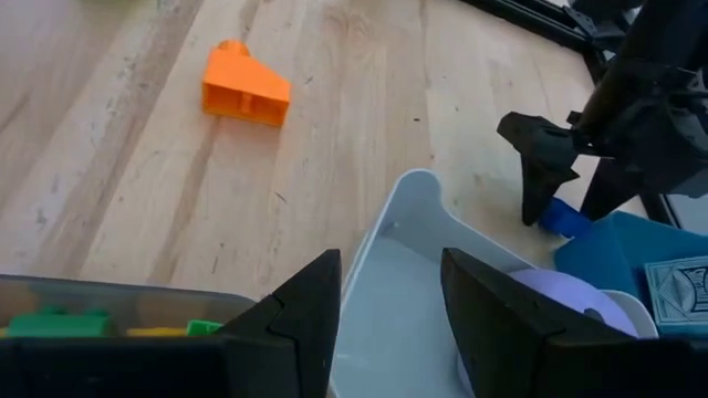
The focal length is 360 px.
**How far is the grey tray at x=409, y=278 from the end of the gripper fingers?**
170 millimetres

